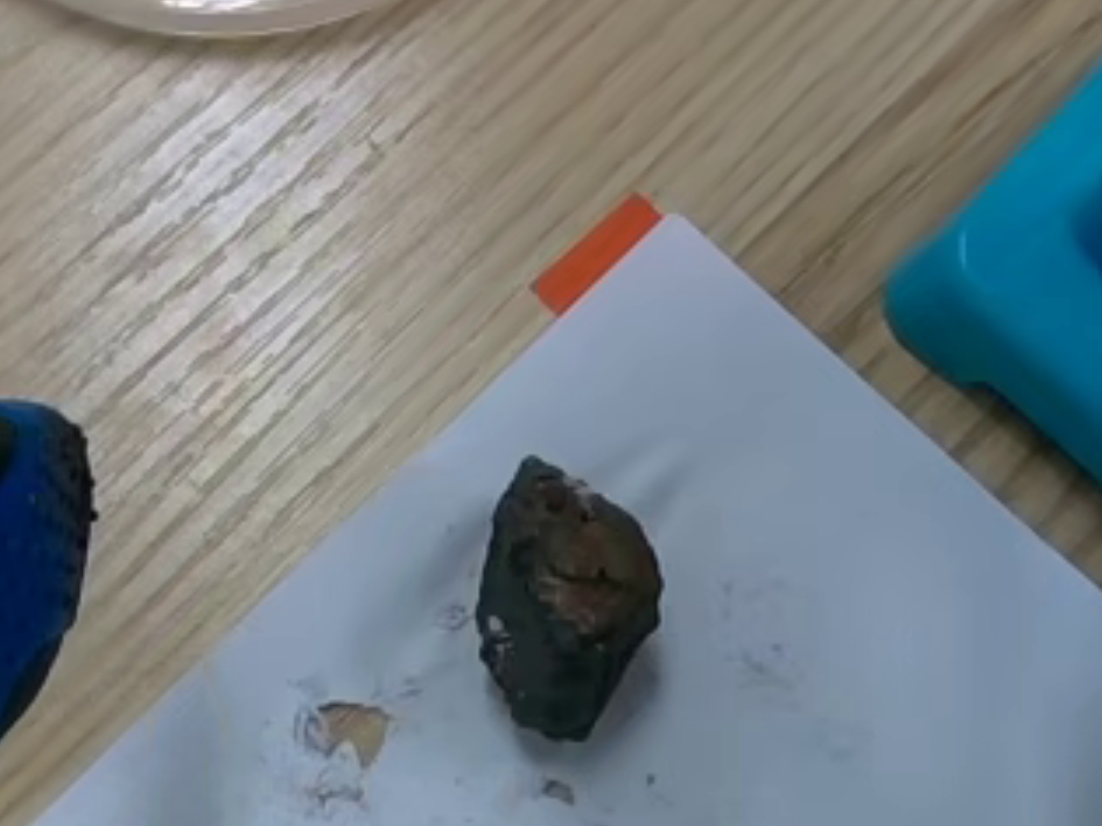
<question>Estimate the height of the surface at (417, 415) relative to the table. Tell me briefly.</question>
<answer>Its height is 0 mm.</answer>
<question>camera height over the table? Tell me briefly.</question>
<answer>The camera is at 155 mm.</answer>
